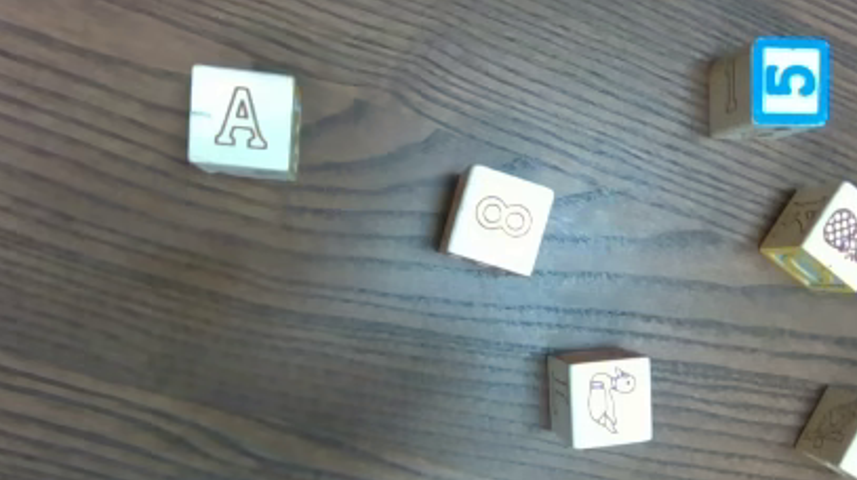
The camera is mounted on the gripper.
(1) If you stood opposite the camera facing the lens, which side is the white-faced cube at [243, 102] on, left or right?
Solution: right
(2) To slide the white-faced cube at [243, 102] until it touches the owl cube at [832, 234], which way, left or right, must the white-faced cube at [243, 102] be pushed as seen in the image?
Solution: right
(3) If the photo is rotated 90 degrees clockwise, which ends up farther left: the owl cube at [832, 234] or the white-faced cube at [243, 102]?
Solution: the owl cube
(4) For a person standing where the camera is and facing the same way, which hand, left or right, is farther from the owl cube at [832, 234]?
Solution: left
